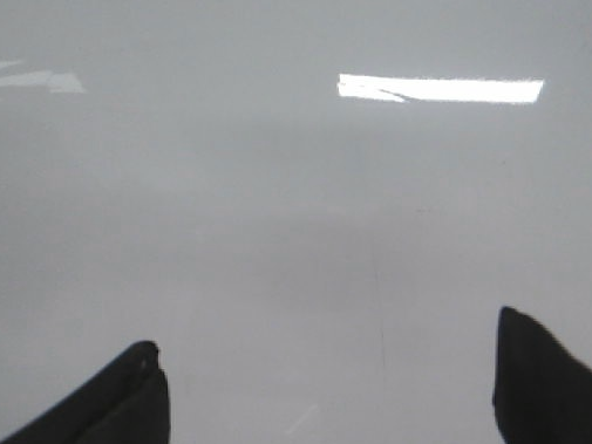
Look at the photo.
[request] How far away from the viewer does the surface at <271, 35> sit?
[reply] 33.3 cm
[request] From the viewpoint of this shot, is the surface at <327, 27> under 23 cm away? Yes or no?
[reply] No
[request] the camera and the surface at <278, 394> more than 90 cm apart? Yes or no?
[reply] No
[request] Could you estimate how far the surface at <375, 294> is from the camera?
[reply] 34.8 cm
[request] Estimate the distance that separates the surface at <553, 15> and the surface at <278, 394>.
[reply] 27.3 cm
